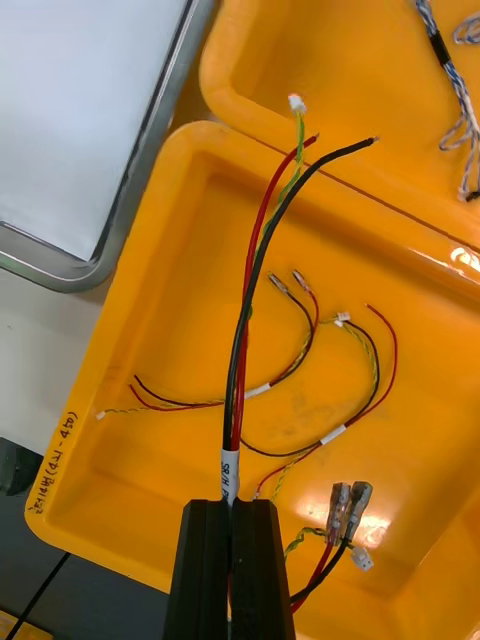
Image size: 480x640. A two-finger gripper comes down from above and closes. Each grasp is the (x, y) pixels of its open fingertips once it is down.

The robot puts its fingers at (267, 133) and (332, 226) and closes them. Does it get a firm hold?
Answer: Yes

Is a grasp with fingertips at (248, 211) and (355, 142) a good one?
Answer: Yes

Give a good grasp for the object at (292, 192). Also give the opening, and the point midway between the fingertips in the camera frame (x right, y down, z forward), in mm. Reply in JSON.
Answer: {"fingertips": [[303, 138], [335, 190]], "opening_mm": 26, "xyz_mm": [39, -69, 175]}

